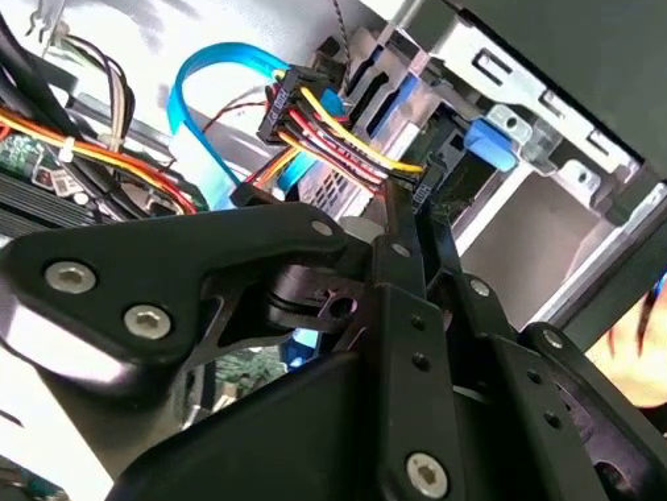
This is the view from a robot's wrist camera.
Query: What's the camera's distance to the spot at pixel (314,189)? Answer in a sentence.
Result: The scene depth at the spot at pixel (314,189) is 0.229 m.
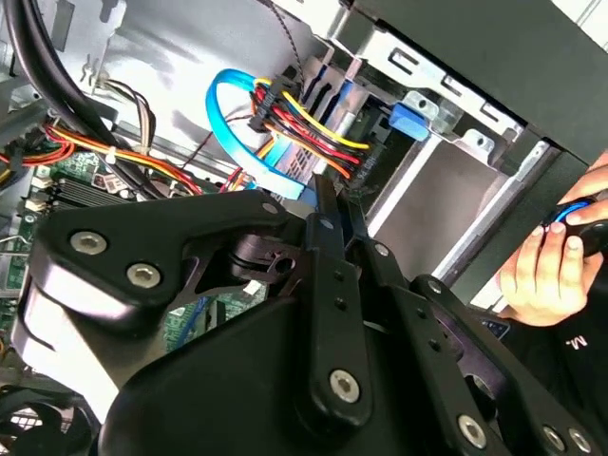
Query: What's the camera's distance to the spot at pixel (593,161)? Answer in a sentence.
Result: The scene depth at the spot at pixel (593,161) is 0.167 m.
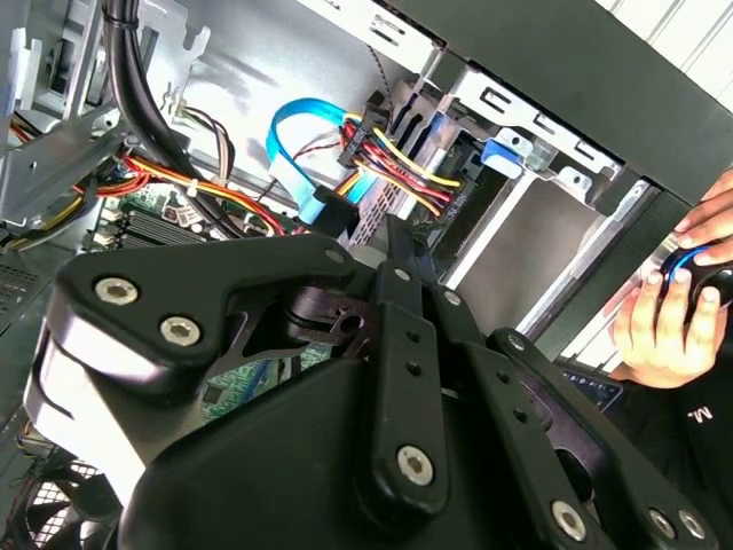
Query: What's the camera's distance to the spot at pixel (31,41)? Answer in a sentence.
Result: The scene depth at the spot at pixel (31,41) is 0.140 m.
